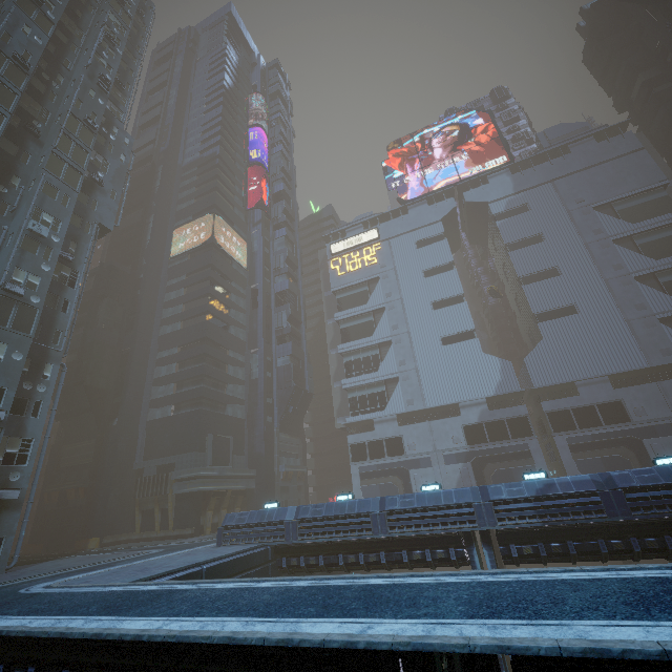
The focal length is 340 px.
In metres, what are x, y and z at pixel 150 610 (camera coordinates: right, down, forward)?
(-5.09, 7.54, 9.23)

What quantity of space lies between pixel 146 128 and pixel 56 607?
83046mm

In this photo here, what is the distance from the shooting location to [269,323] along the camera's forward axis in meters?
55.2

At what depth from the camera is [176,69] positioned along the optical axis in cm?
7394

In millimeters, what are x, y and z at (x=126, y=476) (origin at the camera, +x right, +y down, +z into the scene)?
(-24411, 16335, 39156)

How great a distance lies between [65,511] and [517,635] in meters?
48.2

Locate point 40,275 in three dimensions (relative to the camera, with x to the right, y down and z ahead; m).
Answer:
(-23.34, -4.77, 26.53)

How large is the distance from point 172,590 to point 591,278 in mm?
53612

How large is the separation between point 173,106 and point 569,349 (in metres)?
82.1

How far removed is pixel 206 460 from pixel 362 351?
2736 centimetres

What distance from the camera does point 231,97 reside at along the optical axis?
71.2 m

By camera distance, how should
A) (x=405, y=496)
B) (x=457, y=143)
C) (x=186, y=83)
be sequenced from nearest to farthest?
1. (x=405, y=496)
2. (x=457, y=143)
3. (x=186, y=83)

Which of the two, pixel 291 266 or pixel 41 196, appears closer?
pixel 41 196

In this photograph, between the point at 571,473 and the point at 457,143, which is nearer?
the point at 571,473

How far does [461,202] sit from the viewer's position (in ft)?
200

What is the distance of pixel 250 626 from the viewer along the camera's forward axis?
7.14m

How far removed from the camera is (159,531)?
35.8 meters

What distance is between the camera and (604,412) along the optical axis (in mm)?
38844

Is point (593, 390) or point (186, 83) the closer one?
point (593, 390)

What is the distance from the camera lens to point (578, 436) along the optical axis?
38.9m

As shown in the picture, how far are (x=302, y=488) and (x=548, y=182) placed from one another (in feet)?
196

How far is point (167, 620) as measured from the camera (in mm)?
8219

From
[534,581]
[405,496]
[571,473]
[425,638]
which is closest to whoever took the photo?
[425,638]
